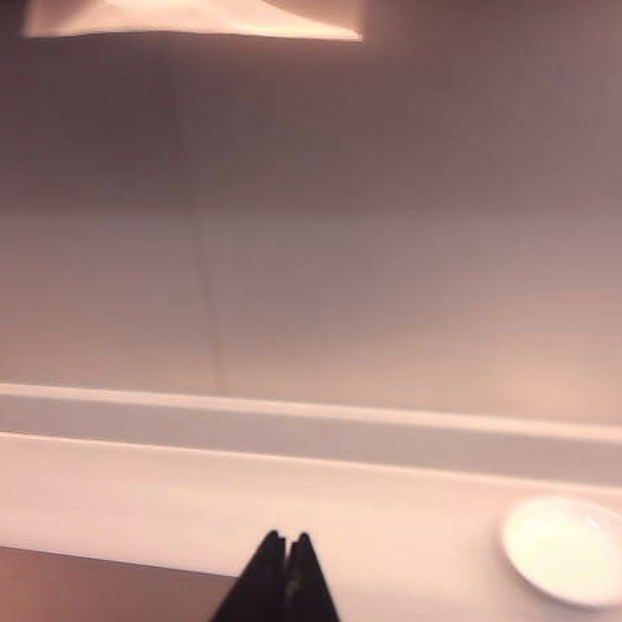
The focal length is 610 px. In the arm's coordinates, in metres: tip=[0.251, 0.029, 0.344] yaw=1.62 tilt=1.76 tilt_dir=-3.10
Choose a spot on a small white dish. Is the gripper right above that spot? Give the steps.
Small white dish: pixel (578, 549)
Going straight down, the gripper lands: below the image
Gap right in the image ≈ 0.168 m
Gap up in the image ≈ 0.297 m
Image right, in the arm's axes = (cos(yaw), sin(yaw)) = (cos(1.62), sin(1.62)) = (-0.049, 0.999)
Image up, in the arm's axes = (-sin(yaw), cos(yaw)) = (-0.999, -0.049)
Move = gap right × image right + gap up × image up = 0.168 × (-0.049, 0.999) + 0.297 × (-0.999, -0.049) = (-0.305, 0.153) m
Goal = tip + move = (0.251, 0.029) + (-0.305, 0.153) = (-0.054, 0.182) m
Distance to move = √((-0.305)² + 0.153²) = 0.341 m
Lined up (within 0.02 m)? 0.341 ≥ 0.02, so no
